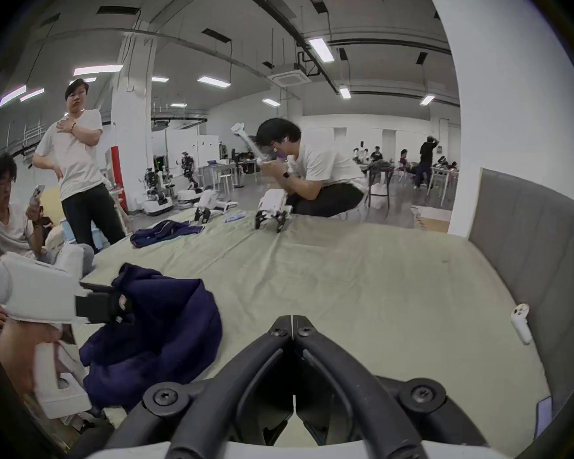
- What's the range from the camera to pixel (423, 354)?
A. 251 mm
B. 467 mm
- A
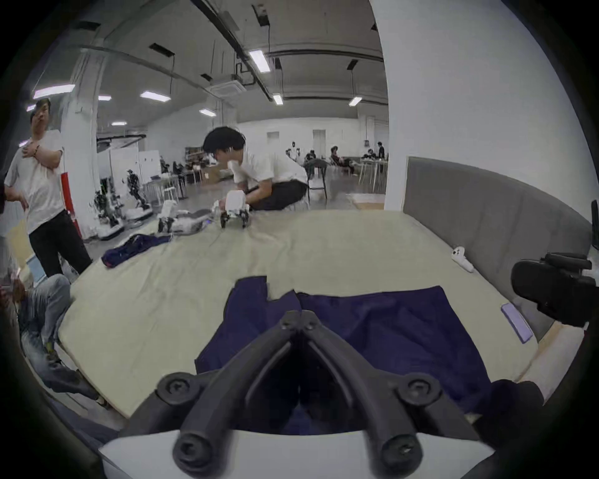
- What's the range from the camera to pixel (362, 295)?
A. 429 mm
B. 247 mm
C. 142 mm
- A
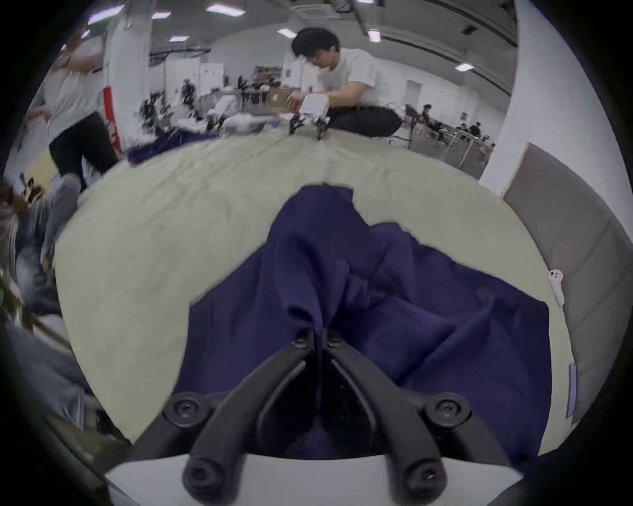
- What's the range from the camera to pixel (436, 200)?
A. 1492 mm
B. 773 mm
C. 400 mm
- C
